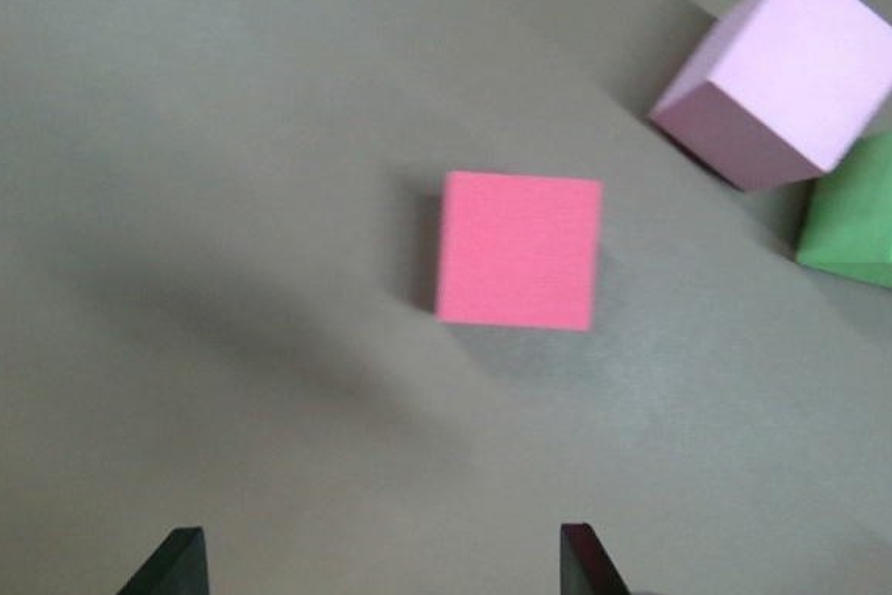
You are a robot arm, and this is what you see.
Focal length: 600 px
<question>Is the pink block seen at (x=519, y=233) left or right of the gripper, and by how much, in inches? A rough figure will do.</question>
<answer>Maybe 2 inches right.</answer>
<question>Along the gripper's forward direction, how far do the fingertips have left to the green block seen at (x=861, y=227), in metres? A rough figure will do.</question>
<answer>Close to 0.10 metres.</answer>
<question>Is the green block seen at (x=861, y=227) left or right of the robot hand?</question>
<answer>I'd say right.</answer>
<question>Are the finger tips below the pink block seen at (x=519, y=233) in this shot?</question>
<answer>Yes.</answer>
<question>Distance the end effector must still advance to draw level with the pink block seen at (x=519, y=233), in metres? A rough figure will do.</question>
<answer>0.08 metres or so.</answer>
